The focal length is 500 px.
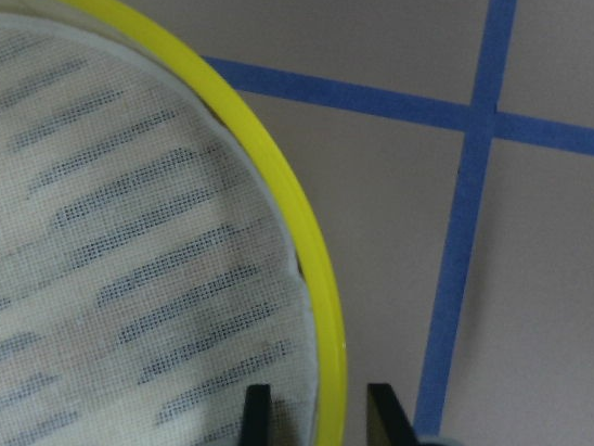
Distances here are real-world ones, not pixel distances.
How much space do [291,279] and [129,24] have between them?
8.5 centimetres

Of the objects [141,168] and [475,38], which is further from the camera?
[475,38]

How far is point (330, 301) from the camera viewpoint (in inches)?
4.72

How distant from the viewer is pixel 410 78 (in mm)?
183

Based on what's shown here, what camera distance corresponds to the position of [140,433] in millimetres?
158

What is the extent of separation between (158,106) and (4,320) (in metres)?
0.08

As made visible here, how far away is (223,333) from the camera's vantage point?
158mm

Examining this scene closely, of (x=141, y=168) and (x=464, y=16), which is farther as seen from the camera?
(x=464, y=16)

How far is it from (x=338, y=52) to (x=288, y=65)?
0.02 metres

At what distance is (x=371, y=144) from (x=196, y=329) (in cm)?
8.9

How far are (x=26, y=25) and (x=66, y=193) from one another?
2.09 inches

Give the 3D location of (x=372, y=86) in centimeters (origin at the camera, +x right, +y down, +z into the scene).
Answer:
(2.7, -5.0, 18.3)

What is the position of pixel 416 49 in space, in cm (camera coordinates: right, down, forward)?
(4.3, -6.3, 18.3)

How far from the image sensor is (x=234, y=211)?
158 millimetres

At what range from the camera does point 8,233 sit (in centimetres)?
15.8

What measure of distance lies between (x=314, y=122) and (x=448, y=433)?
0.12m

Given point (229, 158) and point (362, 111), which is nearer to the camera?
point (229, 158)

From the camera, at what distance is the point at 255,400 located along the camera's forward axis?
0.474 feet

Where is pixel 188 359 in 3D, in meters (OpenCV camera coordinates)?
(-0.035, 0.043, 0.158)

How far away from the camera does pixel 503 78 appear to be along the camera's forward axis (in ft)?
0.60

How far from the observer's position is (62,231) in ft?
0.52
